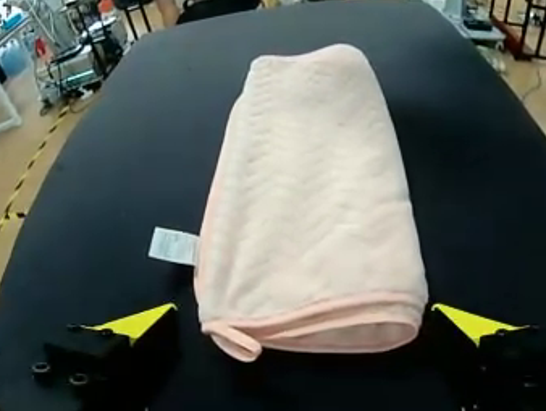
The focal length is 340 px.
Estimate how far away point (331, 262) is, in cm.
21.8
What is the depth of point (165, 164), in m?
0.371
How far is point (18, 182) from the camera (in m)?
1.519
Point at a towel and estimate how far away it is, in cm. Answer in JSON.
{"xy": [309, 264], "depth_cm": 22.1}
